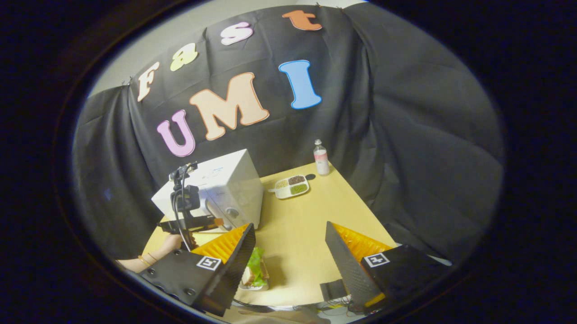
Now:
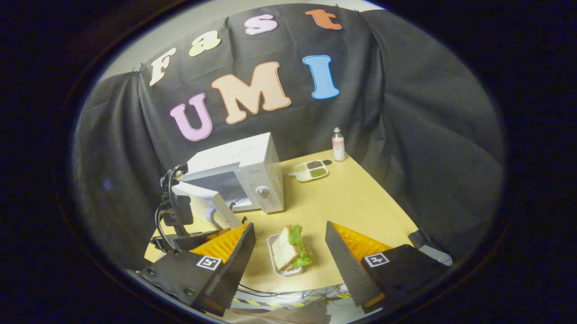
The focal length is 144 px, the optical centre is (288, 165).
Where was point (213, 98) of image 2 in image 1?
[193, 115]
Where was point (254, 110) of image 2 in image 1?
[232, 126]
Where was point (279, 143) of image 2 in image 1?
[259, 158]
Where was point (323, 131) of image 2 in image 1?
[306, 143]
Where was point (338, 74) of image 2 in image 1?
[319, 80]
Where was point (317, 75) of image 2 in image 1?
[295, 83]
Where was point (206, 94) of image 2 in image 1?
[186, 111]
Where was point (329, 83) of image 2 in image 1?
[309, 90]
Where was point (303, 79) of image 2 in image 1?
[281, 89]
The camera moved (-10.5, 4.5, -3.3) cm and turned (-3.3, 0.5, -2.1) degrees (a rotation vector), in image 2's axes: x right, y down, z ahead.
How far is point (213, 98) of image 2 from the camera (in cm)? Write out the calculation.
Match in image 1: (193, 115)
Lens distortion: too large to triangulate
Estimated depth ≈ 63.3 cm
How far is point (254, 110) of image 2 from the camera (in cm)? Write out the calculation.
Match in image 1: (232, 126)
Lens distortion: too large to triangulate
Estimated depth ≈ 70.2 cm
